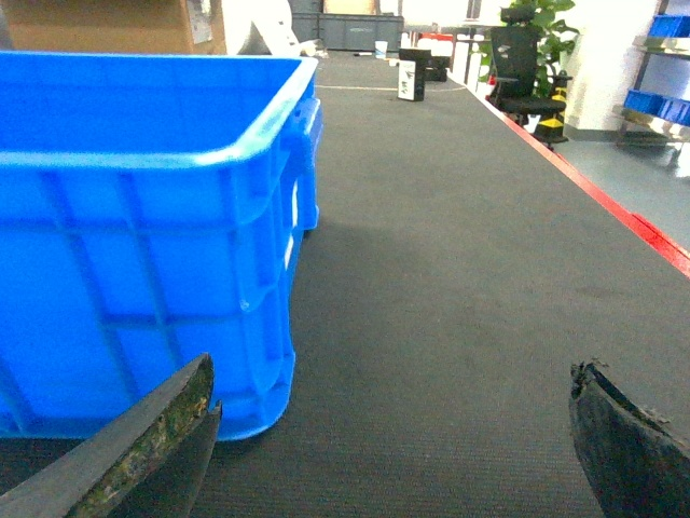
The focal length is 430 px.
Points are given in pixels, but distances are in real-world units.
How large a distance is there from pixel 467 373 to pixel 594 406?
213mm

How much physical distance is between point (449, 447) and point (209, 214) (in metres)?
0.186

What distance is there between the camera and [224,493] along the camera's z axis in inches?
8.72

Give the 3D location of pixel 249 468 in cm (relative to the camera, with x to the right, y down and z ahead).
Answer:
(-5.6, 10.9, 23.3)

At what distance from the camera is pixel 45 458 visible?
0.753 ft

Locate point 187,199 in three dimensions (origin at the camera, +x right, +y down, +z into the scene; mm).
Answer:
(-61, -25, 159)

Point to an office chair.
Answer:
(522, 66)

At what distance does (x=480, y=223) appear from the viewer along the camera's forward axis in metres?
0.514

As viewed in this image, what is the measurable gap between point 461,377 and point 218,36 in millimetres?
1344

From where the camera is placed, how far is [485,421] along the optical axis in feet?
0.866

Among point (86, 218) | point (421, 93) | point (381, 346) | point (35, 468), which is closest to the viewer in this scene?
point (86, 218)

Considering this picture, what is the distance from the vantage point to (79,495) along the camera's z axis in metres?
0.062

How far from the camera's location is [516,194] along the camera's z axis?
1.984 feet

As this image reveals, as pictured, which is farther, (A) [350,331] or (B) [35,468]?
(A) [350,331]

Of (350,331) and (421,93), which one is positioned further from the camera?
(421,93)

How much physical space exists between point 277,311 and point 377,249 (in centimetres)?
23.0

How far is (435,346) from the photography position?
0.320 meters

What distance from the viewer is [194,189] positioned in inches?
6.19
